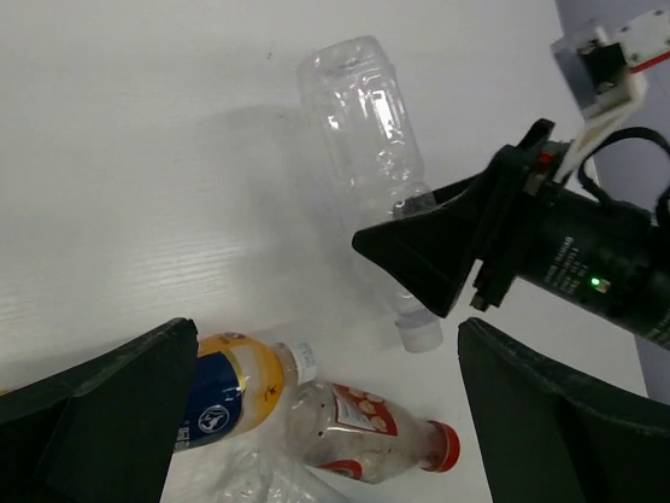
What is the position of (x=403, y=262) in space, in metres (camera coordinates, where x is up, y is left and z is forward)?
(-0.007, -0.041, 0.283)

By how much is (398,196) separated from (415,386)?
0.18 m

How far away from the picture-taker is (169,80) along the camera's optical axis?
33.9cm

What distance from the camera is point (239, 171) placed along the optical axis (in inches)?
13.99

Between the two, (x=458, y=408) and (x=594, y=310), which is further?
(x=458, y=408)

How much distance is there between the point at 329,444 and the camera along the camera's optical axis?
0.987ft

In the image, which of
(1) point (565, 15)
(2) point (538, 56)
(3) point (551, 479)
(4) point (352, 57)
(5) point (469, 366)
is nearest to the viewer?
(3) point (551, 479)

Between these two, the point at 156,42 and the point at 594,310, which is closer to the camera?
the point at 594,310

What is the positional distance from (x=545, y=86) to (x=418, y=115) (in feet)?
0.77

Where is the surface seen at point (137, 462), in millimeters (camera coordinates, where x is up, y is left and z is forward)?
(-48, 45, 106)

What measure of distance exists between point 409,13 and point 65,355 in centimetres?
43.0

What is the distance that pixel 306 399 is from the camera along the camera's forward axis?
1.050 ft

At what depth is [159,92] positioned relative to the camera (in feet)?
1.10

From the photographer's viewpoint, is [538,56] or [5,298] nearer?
[5,298]

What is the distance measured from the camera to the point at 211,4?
0.37 m

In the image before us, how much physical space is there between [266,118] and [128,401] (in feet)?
1.00

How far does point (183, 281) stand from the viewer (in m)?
0.32

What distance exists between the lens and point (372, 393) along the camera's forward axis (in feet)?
1.26

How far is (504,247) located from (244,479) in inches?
9.12

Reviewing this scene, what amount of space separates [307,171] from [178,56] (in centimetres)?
12.5

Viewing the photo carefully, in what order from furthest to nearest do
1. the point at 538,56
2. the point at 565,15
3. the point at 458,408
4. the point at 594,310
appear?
the point at 565,15, the point at 538,56, the point at 458,408, the point at 594,310

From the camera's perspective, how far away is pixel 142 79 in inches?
12.97

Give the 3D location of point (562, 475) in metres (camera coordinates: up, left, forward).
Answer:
(-0.038, -0.039, 0.077)
